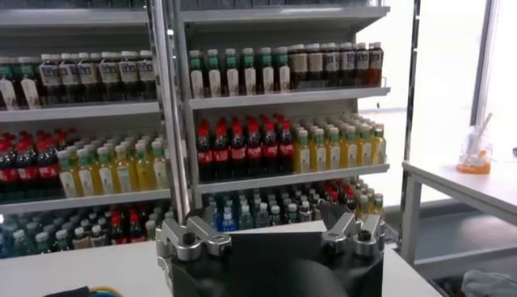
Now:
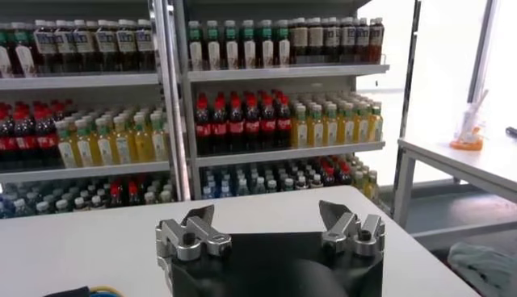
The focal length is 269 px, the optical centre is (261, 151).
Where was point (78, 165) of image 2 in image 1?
[79, 195]
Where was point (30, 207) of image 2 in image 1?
[29, 238]
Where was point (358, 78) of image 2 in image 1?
[359, 101]
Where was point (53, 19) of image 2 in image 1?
[58, 53]
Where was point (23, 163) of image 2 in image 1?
[24, 193]
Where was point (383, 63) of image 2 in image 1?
[383, 86]
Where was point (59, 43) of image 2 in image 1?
[63, 76]
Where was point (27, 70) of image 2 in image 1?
[31, 102]
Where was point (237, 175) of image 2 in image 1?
[239, 201]
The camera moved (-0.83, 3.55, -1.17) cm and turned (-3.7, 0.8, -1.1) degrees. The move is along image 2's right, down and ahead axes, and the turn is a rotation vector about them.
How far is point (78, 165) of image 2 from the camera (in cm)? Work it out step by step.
Same point in image 1: (79, 195)
Lens distortion: small
With the camera's turn undone = (79, 195) rotated by (3.7, -0.8, 1.1) degrees = (74, 174)
Parallax in y = 174 - 165 = 9 px, too small to triangulate
Depth ≈ 109.6 cm
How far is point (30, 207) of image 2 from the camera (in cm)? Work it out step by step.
Same point in image 1: (29, 238)
Lens distortion: small
With the camera's turn undone = (29, 238) rotated by (3.7, -0.8, 1.1) degrees = (25, 216)
Parallax in y = 216 - 207 = 9 px, too small to triangulate
Depth ≈ 113.0 cm
